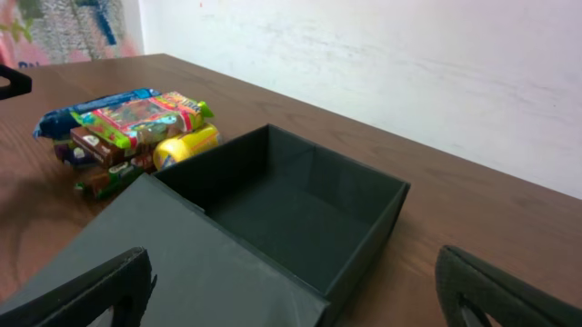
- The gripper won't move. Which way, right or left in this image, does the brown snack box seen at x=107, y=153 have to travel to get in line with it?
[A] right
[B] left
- [A]
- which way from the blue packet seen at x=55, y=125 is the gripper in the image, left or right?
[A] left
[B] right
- [B]
